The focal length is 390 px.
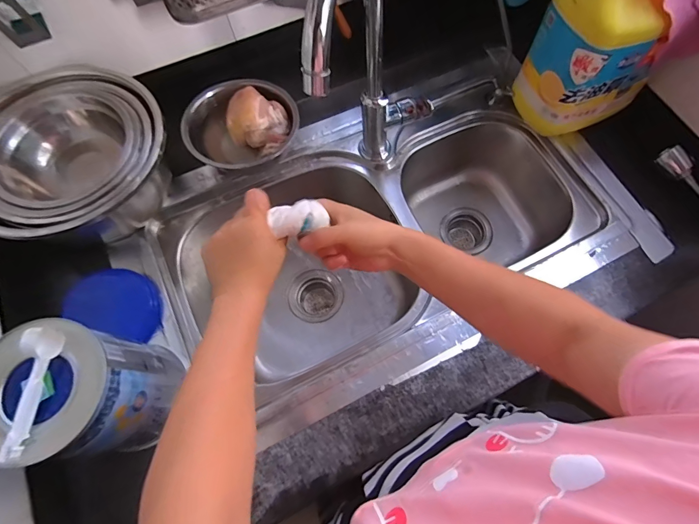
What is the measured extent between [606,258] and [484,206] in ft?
0.963

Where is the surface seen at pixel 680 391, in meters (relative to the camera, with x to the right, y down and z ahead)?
(0.201, 0.078, 0.221)

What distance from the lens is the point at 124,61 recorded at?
63.8 cm

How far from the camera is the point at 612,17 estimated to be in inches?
18.27

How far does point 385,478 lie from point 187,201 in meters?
0.510

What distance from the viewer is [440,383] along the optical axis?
53.6 cm

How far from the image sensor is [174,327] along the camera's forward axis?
58.5cm

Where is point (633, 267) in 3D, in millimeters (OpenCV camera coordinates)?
(449, 8, 578)

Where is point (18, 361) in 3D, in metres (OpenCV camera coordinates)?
(-0.312, 0.095, 0.406)

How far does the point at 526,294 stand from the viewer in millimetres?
360

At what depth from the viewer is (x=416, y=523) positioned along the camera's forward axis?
278mm

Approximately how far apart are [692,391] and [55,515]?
634mm

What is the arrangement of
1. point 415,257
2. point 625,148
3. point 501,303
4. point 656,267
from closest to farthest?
point 501,303
point 415,257
point 656,267
point 625,148

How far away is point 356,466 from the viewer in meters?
0.504

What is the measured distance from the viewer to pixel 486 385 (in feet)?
1.739

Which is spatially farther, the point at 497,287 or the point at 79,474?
the point at 79,474

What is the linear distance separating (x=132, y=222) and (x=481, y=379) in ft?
1.862

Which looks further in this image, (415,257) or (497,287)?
(415,257)

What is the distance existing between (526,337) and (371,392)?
0.813 ft

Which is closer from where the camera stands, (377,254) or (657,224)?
(377,254)

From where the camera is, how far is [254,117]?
0.639 metres

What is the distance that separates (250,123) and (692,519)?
661 mm

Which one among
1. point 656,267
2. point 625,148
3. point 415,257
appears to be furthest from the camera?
point 625,148
